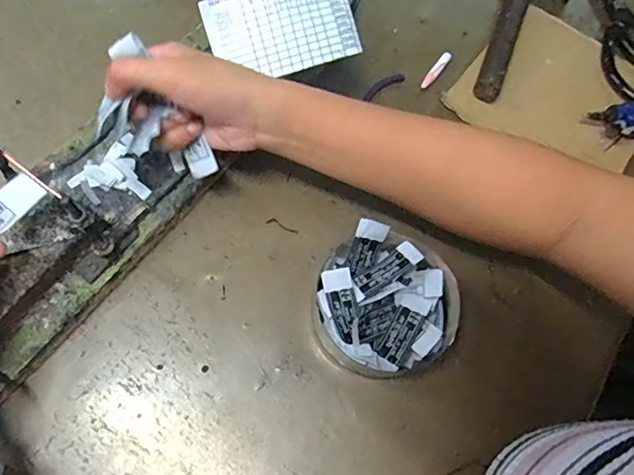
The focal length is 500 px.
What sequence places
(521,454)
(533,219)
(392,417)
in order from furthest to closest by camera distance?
1. (392,417)
2. (533,219)
3. (521,454)

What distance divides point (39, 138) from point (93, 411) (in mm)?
227

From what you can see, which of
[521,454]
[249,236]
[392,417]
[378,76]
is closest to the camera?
[521,454]

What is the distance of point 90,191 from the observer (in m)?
0.363

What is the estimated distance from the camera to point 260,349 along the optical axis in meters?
0.358

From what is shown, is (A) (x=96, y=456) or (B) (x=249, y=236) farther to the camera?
(B) (x=249, y=236)

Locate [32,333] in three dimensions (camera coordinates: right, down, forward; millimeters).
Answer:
(-192, 65, 328)

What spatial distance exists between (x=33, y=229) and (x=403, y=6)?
40.3 centimetres

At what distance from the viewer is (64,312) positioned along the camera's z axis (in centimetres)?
33.4

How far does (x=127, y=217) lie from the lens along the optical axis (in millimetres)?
364

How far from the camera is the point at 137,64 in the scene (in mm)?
290

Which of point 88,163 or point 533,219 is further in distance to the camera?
point 88,163

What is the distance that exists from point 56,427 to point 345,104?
285 mm

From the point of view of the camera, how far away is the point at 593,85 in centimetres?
48.3

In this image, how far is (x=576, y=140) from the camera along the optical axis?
0.466 meters

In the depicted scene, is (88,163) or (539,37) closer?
(88,163)

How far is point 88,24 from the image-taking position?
453 mm

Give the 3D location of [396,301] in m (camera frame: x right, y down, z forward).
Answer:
(0.056, 0.045, 0.357)

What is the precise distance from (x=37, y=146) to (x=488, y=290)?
14.96 inches

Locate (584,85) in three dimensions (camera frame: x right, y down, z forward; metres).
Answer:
(0.248, -0.142, 0.482)

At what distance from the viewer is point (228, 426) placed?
13.27 inches

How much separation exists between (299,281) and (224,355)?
3.09 inches

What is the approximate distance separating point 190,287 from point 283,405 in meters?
0.109
